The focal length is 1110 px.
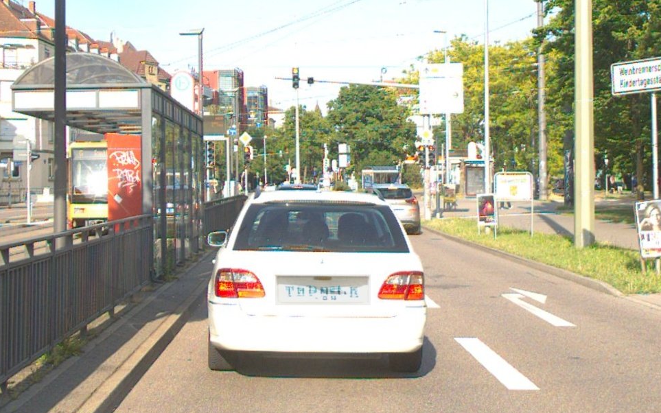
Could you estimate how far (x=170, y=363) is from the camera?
9647 mm

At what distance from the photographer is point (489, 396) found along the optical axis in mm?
8286

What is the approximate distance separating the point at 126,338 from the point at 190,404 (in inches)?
97.1

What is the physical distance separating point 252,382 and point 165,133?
7.75 meters

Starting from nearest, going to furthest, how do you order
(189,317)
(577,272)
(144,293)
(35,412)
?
1. (35,412)
2. (189,317)
3. (144,293)
4. (577,272)

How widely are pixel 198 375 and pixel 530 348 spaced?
3624 millimetres

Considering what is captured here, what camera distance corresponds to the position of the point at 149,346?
9.82 metres

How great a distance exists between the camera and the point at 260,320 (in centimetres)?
812

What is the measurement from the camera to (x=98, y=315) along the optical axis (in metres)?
10.5

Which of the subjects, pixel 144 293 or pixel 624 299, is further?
pixel 624 299

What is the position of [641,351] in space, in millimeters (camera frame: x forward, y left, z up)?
(10782, -2997, -1331)

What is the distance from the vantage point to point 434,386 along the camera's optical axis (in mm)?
8798

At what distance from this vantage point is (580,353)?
1067cm

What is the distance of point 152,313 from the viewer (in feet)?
40.4

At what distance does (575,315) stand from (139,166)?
5966 mm

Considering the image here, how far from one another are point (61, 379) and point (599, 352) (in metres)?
5.25

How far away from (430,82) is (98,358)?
122 ft

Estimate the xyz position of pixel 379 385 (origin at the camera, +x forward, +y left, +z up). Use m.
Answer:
(8.75, -0.39, -1.34)

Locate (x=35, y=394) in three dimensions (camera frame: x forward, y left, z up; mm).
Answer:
(7441, 1984, -1206)

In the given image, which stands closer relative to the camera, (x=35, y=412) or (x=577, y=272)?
(x=35, y=412)

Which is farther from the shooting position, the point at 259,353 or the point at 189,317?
the point at 189,317

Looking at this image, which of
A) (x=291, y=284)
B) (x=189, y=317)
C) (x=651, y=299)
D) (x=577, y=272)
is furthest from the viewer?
(x=577, y=272)

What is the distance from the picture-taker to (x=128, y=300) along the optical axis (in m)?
12.8
